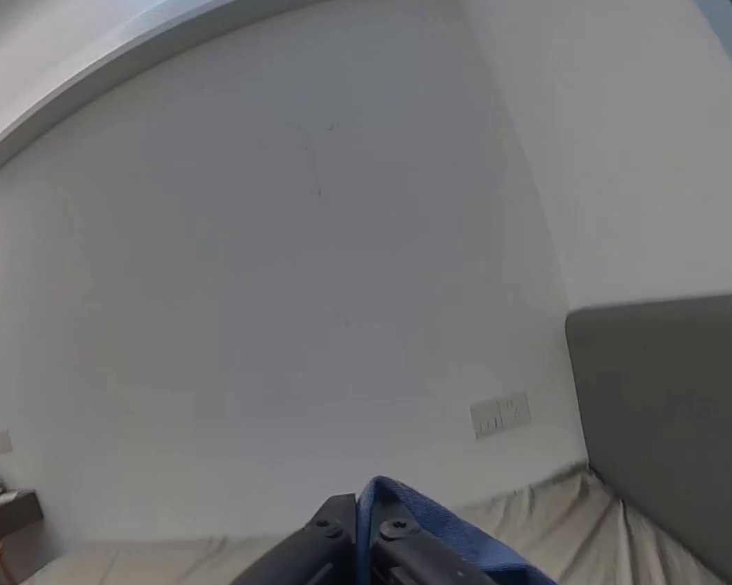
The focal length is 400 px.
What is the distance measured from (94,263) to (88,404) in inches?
21.39

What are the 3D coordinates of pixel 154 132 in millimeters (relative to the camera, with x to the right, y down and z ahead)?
(-812, -634, 1320)

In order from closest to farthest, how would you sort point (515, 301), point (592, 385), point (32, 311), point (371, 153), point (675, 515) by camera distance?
point (675, 515) < point (592, 385) < point (515, 301) < point (371, 153) < point (32, 311)

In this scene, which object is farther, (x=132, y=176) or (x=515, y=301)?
(x=132, y=176)

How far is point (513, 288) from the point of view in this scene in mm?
1129

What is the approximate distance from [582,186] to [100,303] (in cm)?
161.1

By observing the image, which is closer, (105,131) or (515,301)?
(515,301)

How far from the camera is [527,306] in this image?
3.671ft

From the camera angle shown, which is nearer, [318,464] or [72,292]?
[318,464]

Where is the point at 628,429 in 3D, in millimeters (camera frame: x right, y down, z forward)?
(605, 303, 741)

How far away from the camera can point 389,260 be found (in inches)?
46.34

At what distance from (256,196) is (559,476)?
1.316 m

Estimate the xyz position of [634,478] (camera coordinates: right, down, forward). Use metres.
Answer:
(0.634, 0.424, 0.717)

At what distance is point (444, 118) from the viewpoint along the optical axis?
120.4 centimetres

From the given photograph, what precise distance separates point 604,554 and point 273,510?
3.232 feet

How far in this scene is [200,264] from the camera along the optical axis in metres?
1.241

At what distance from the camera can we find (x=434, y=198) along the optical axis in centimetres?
118.1

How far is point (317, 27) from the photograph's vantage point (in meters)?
1.296

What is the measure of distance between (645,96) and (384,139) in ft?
2.693

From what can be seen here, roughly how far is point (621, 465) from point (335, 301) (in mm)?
921

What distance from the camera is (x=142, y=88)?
1.354 meters

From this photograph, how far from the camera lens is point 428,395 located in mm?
1126

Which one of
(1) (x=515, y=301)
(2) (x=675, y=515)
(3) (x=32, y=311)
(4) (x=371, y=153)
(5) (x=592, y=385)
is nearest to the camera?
(2) (x=675, y=515)
